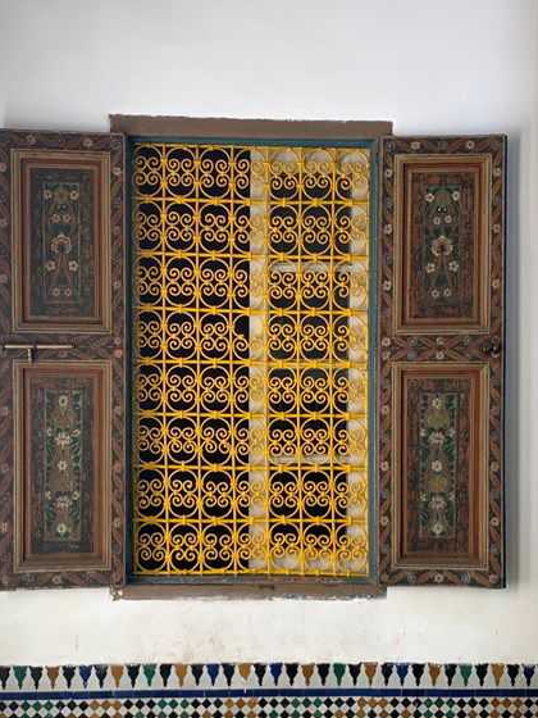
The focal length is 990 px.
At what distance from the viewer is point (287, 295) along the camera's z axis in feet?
10.4

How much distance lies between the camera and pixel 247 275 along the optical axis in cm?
315

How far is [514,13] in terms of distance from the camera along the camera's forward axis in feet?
10.5

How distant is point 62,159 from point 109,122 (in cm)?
21

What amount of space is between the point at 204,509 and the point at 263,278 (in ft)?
2.46

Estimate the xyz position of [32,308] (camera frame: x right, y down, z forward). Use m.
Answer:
(-0.71, -0.15, 2.99)

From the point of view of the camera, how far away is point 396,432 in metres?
3.08

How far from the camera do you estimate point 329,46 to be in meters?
3.16

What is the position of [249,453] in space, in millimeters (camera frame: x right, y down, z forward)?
(-63, 298, 3121)

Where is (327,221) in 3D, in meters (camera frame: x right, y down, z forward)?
(0.18, -0.43, 3.18)

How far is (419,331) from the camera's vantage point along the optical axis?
3.09m

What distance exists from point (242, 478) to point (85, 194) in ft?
3.27

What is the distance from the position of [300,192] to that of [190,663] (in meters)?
1.51

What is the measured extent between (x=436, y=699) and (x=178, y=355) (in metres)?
1.35

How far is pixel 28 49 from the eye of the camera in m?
3.08

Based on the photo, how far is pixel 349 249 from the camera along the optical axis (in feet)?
10.5

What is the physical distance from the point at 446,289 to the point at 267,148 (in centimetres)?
71

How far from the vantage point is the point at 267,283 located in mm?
3144
